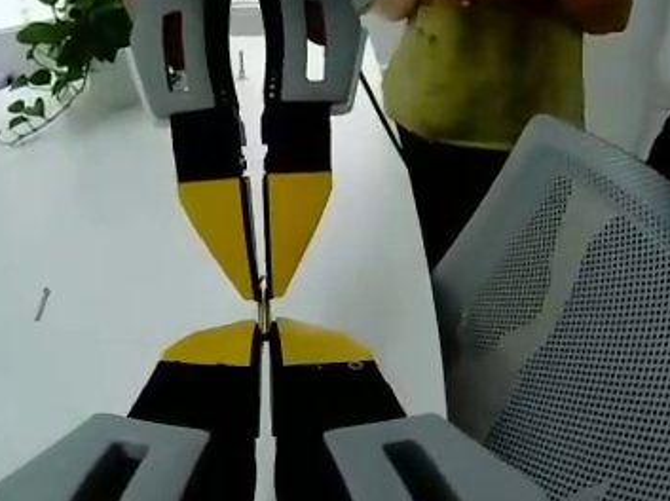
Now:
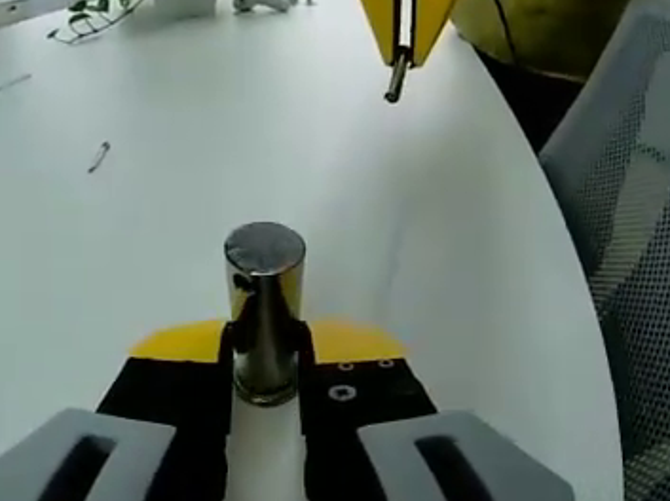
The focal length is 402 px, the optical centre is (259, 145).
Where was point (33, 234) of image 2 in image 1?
[2, 377]
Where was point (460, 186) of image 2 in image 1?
[345, 317]
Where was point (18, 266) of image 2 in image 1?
out of view
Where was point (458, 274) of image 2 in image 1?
hidden
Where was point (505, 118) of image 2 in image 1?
[409, 222]
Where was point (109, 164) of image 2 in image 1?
[53, 307]
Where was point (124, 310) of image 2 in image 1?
hidden
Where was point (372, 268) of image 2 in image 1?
hidden
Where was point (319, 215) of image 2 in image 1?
hidden
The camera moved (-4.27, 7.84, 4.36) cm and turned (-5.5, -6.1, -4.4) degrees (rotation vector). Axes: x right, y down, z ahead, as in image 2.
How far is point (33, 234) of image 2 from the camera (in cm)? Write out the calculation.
Match in image 1: (2, 377)
Lens distortion: too large to triangulate
Depth by eye ≈ 19.0 cm
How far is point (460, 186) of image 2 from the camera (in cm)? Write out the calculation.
Match in image 1: (345, 317)
Lens distortion: too large to triangulate
Depth by eye ≈ 22.7 cm
